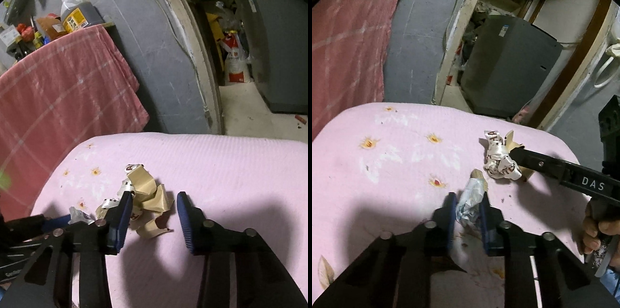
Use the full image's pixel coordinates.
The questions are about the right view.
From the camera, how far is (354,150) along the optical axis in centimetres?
10.3

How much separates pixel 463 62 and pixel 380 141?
1.468 metres

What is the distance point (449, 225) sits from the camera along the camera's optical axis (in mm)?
78

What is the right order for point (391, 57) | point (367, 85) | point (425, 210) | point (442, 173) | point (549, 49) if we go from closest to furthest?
point (425, 210)
point (442, 173)
point (367, 85)
point (391, 57)
point (549, 49)

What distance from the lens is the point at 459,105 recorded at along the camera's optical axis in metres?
1.192

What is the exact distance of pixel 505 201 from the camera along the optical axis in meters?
0.137

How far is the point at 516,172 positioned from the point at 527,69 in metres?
1.058

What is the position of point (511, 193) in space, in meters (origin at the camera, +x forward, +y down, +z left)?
(0.146, 0.042, -0.049)

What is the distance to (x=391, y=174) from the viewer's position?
0.107 m

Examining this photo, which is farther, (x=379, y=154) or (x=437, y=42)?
(x=437, y=42)

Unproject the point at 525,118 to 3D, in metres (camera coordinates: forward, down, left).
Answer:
(1.114, -0.302, -0.492)

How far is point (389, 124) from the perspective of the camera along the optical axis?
5.34 inches

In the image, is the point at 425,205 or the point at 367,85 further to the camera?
the point at 367,85

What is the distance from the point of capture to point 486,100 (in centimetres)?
106.6

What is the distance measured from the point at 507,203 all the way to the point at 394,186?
107mm

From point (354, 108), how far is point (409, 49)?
0.384m

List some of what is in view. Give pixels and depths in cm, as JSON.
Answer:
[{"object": "pink padded seat cushion", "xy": [375, 179], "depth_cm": 9.8}, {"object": "crumpled white wrapper", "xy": [471, 201], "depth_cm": 10.9}]

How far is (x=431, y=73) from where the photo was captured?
48.1 centimetres
